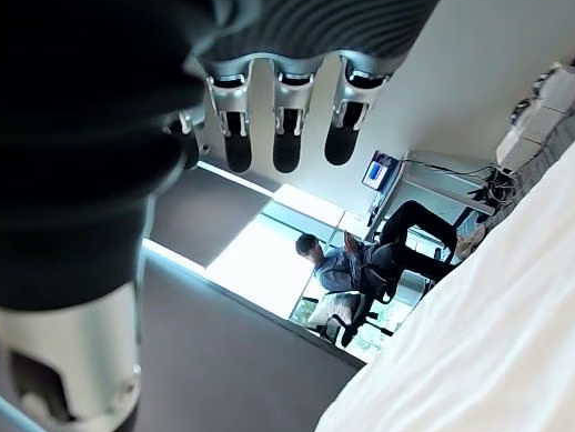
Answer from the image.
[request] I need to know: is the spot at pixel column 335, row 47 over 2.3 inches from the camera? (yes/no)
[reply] Yes.
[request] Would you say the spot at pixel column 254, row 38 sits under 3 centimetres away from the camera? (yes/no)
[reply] No.
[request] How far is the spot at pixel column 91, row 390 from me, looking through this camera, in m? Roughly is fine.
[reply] Approx. 0.07 metres.
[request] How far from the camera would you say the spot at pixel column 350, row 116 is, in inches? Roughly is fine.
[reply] Approx. 7 inches.
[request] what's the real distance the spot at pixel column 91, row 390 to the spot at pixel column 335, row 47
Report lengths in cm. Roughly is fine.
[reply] Approx. 10 centimetres.
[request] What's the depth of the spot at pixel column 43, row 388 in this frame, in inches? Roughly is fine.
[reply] Approx. 3 inches.
